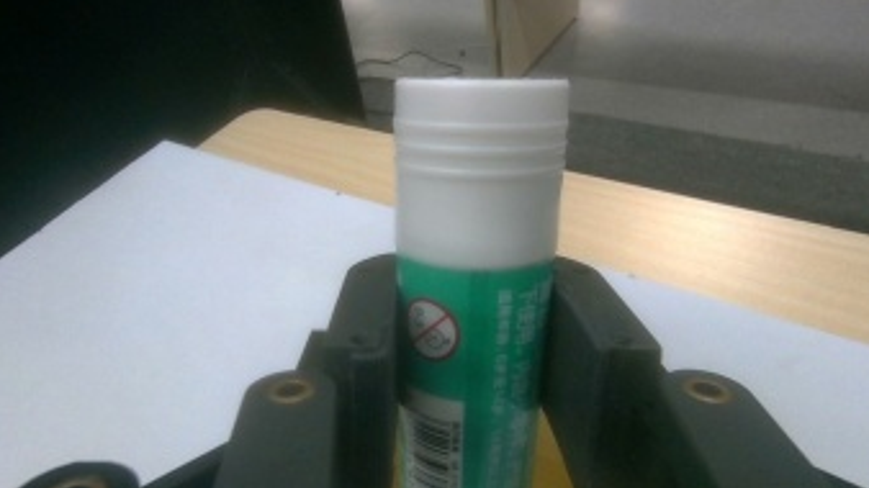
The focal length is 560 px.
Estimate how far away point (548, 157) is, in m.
0.08
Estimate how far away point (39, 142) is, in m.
0.82
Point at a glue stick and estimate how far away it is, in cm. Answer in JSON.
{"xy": [482, 127], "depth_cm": 7.7}
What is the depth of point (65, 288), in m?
0.36
